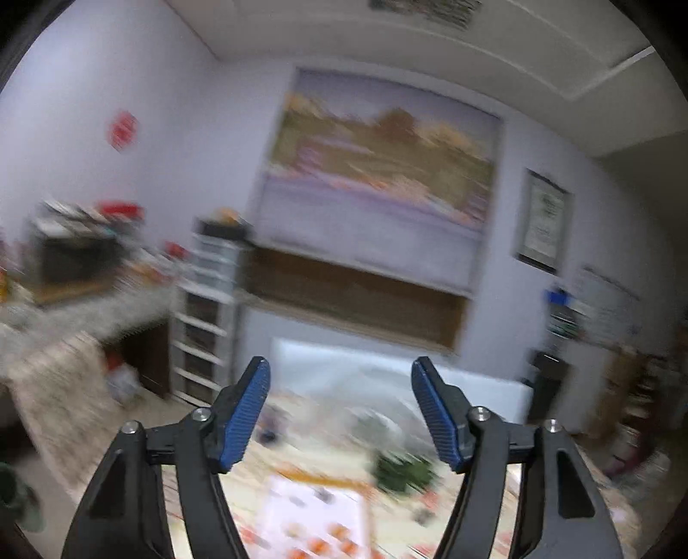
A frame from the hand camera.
**Question:** Depth estimate for the spot at (x=318, y=195), please. Use cm. Format: JSON
**Answer:** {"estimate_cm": 157}

**Question:** Judging by depth only, is the spot at (x=244, y=494) nearer to the viewer than the spot at (x=392, y=339)? Format: JSON
**Answer:** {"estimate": true}

**Question:** Based on this photo, what's the distance between the spot at (x=287, y=67) and the spot at (x=318, y=195) (cm)? Format: JSON
**Answer:** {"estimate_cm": 115}

**Question:** Where along the depth axis is the spot at (x=383, y=173), counting from the camera (cm)? Format: JSON
**Answer:** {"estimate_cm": 153}

**Question:** I'd like the distance from the camera to the spot at (x=287, y=67). Use cm. Format: JSON
**Answer:** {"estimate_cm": 145}

**Question:** Could you estimate how far the spot at (x=482, y=147) is from the camera (cm)? Format: JSON
**Answer:** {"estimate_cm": 145}

